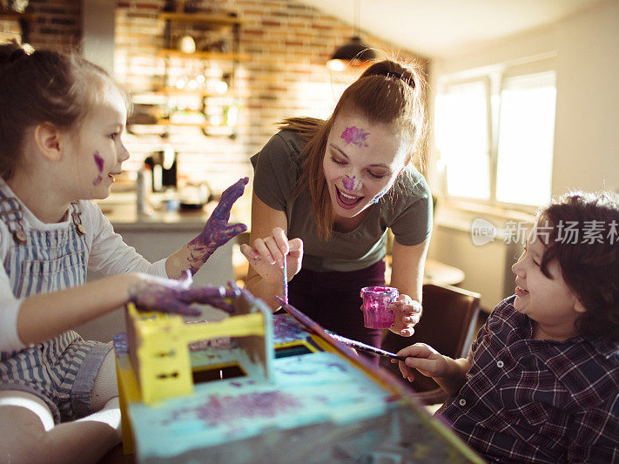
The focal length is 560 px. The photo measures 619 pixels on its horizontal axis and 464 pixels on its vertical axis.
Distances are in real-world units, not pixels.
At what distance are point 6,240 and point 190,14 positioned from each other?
16.5 feet

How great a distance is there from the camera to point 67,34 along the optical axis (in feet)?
18.5

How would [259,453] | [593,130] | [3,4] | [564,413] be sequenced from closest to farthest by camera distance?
[259,453], [564,413], [593,130], [3,4]

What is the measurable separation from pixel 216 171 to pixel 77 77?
4.88 meters

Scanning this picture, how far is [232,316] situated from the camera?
0.98 meters

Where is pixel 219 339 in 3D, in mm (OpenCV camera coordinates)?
(-169, 203, 1046)

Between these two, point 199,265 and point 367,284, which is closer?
point 199,265

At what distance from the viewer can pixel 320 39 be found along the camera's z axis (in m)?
6.13

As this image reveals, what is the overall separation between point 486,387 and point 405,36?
16.4ft

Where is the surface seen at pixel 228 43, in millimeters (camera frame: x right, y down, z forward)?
(-831, -1940, 5710)

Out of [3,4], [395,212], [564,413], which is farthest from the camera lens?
[3,4]

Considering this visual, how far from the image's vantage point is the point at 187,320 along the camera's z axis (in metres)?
1.52

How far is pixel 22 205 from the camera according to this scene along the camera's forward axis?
1125 mm

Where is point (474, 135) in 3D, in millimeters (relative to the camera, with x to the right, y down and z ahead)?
(1645, -966, 5528)

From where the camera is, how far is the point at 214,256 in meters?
2.99

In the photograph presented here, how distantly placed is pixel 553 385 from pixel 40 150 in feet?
3.92

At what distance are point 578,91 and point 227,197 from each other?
3.46 m

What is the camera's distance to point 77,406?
3.86 feet

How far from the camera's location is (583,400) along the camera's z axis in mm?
1162

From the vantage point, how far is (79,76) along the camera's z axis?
3.83 feet

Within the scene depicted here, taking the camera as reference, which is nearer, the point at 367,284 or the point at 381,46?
the point at 367,284

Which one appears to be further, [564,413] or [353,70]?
[353,70]

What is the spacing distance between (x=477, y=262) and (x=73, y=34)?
4.57 meters
